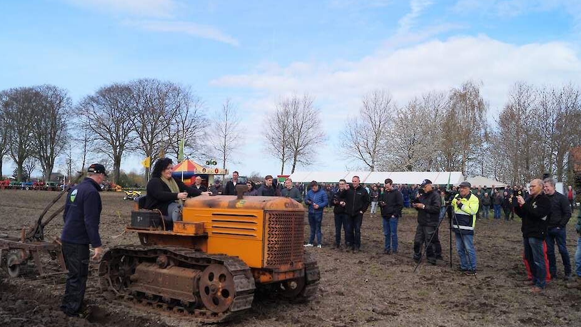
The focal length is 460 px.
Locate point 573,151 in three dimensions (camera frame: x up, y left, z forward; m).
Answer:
(0.88, -21.00, 33.89)

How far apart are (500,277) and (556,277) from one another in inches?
44.8

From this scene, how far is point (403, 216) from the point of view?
992 inches

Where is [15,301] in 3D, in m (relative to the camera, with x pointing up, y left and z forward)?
(-1.92, 3.85, 6.44)

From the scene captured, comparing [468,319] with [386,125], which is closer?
[468,319]

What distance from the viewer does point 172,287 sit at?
19.9ft

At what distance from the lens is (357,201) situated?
1135 centimetres

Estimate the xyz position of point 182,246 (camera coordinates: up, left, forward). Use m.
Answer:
(-1.18, 1.54, 6.52)

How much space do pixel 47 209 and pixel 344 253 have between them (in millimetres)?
6697

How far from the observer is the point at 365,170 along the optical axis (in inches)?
1781

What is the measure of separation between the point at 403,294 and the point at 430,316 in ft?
4.19

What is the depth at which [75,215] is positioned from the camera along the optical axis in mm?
5894

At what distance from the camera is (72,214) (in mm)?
5918

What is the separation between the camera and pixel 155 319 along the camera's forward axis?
18.7 feet

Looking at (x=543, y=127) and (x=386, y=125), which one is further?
(x=386, y=125)

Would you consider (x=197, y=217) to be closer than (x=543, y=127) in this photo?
Yes

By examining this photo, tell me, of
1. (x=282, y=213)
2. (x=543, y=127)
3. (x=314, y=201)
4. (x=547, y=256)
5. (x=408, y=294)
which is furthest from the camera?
(x=543, y=127)

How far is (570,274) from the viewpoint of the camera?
9058 mm

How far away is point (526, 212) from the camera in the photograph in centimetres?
796

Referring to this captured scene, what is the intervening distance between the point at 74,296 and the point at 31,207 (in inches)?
774

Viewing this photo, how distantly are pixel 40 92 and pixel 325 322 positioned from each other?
162 ft

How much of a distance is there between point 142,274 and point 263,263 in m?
1.84

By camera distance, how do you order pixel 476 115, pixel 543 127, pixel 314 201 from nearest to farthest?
pixel 314 201
pixel 543 127
pixel 476 115
